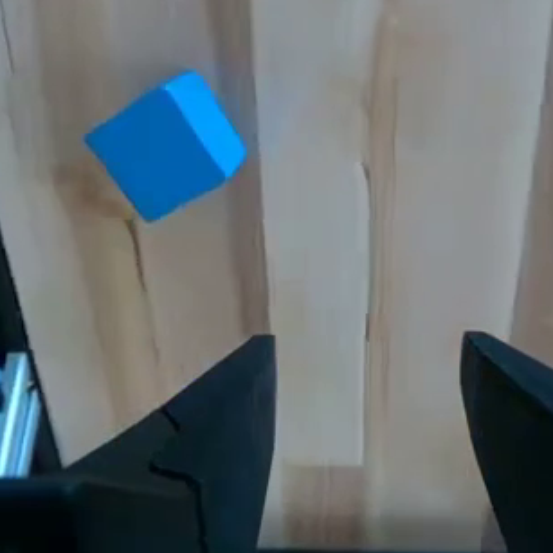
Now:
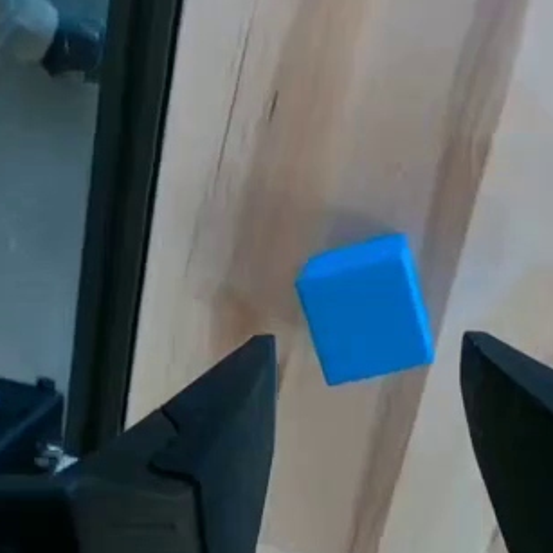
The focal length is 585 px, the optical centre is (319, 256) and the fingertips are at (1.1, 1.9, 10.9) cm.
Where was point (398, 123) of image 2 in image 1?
out of view
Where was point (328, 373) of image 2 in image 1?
[143, 213]
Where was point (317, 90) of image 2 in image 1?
out of view
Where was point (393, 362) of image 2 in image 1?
[196, 185]
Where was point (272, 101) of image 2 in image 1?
out of view
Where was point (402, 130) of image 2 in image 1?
out of view
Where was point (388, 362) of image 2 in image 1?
[191, 187]
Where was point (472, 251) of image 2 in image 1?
[264, 65]
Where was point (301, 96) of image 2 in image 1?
out of view
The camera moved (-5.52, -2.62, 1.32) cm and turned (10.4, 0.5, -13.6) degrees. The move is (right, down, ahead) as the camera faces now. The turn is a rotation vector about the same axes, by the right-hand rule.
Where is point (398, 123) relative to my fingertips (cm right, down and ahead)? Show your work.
Same point in image 1: out of view, so can't triangulate
Depth ≈ 17.1 cm
Right of the camera = (x - centre x) * depth / focal length = (398 - 319) * 17.1 / 585 = 2.3 cm
Down from the camera = (y - centre y) * depth / focal length = (123 - 256) * 17.1 / 585 = -3.9 cm
Offset = (right, down, depth) - fingertips = (2.3, -3.9, 17.1) - (1.1, 1.9, 10.9) = (1.2, -5.8, 6.2) cm
If I closed now, would that point be between the fingertips? no
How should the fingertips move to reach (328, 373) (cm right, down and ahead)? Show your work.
Same point in image 1: (143, 213)
Lens distortion: small
Without the rotation = (143, 213) rotated by (-10.4, -0.5, 13.6) degrees = (141, 278)
Shift in x = 141 - 328 = -187 px
Pixels from centre = 141 - 319 = -178 px
Depth = (focal length * move right - pixels from centre * move ahead) / shift = (585 * (-5.52) - (-178) * 1.32) / (-187) = (-3229.2 - (-234.96)) / (-187) = -2994.24 / (-187) = 16.0 cm
Right of the camera = (x - centre x) * depth / focal length = (328 - 319) * 16.0 / 585 = 0.2 cm
Down from the camera = (y - centre y) * depth / focal length = (373 - 256) * 16.0 / 585 = 3.2 cm
Offset = (right, down, depth) - fingertips = (0.2, 3.2, 16.0) - (1.1, 1.9, 10.9) = (-0.9, 1.3, 5.1) cm
If I closed now, would that point be between the fingertips? no
